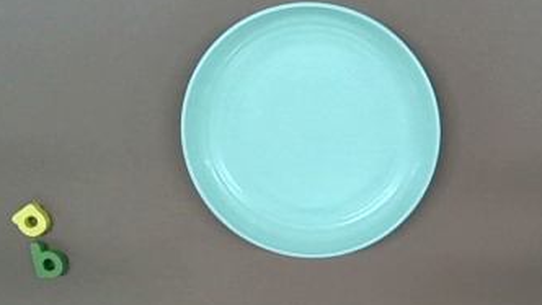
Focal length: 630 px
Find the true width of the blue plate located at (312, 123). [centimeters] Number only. 19.8
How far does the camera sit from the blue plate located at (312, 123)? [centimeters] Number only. 50.0
